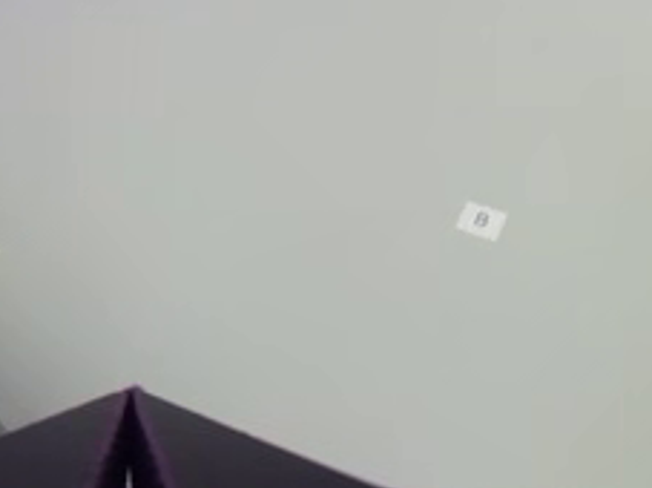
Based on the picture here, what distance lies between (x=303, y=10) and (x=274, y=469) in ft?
1.111

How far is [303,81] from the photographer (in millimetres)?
330

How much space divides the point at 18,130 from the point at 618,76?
0.331 metres

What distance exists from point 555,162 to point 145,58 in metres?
0.237

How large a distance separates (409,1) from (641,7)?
0.141m

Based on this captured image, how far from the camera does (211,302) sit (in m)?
0.258

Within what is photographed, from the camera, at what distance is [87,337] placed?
0.254 metres

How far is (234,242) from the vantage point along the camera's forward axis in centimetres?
27.4

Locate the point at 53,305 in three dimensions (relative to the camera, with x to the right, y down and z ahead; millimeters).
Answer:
(-118, 28, 266)

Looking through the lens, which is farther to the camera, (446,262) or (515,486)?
(446,262)

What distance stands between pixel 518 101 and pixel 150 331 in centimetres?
19.8

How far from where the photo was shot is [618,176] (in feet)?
0.875

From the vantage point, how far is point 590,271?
243mm

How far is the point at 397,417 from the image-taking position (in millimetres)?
221

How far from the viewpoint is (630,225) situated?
25.2 cm

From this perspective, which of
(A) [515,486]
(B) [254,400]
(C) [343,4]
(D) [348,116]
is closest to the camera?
(A) [515,486]

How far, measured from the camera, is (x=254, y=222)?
10.99 inches

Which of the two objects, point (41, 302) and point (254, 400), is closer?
point (254, 400)

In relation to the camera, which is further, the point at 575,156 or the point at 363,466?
the point at 575,156

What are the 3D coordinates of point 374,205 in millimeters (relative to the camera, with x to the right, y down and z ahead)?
(21, -16, 276)

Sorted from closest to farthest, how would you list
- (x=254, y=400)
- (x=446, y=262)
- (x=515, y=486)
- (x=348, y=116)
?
1. (x=515, y=486)
2. (x=254, y=400)
3. (x=446, y=262)
4. (x=348, y=116)

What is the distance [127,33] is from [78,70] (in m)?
0.041

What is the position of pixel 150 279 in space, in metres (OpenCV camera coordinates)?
(-0.073, 0.015, 0.268)
